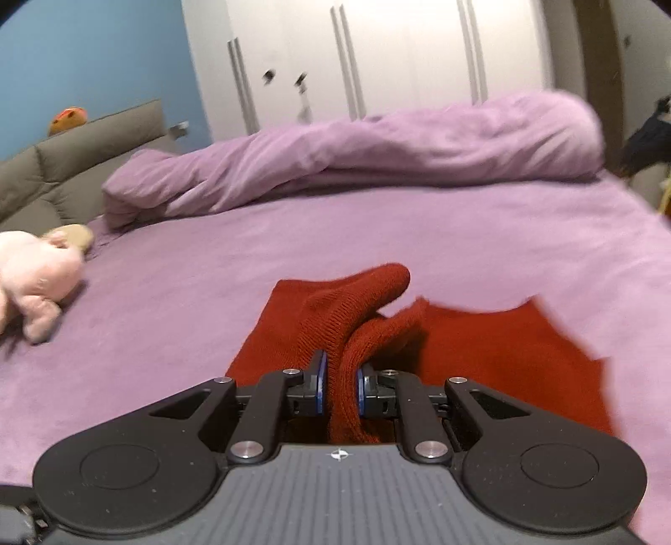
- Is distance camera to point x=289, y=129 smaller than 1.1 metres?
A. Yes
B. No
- A.
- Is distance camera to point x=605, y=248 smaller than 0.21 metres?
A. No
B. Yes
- A.
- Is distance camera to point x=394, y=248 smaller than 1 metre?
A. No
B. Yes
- B.
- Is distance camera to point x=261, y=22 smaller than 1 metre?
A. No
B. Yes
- A.
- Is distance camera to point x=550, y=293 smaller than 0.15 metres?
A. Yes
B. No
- B.
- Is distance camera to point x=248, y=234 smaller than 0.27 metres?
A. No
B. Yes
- A.
